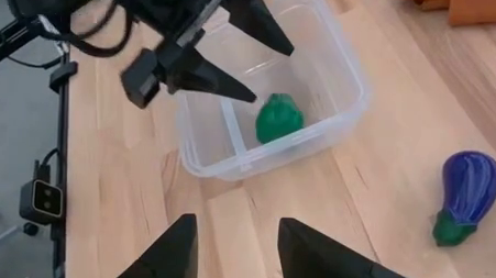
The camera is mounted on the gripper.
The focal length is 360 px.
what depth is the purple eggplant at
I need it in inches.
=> 10.0
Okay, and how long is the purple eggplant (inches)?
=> 2.7
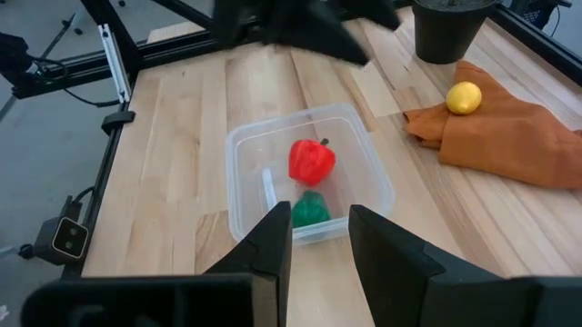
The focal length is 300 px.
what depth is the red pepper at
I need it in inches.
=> 14.0
